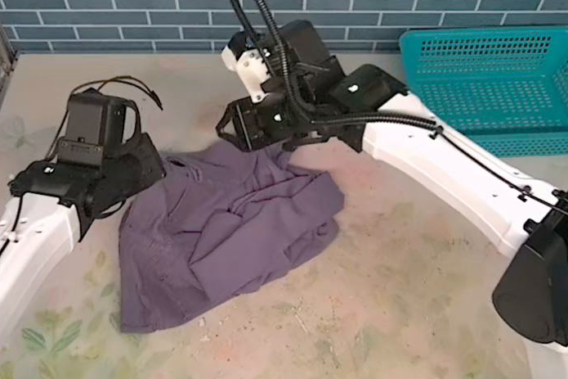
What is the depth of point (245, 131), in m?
0.733
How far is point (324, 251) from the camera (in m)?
0.951
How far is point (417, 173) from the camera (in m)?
0.570
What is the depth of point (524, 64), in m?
1.184
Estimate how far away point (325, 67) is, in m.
0.653
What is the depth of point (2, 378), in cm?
83.7
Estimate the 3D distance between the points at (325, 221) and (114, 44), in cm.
60.2
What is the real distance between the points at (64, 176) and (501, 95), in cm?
88.0
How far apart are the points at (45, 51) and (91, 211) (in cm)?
76.9
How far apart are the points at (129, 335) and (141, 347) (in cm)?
2.5
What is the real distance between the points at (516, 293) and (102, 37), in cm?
96.3
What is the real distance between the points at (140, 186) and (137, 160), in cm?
3.4
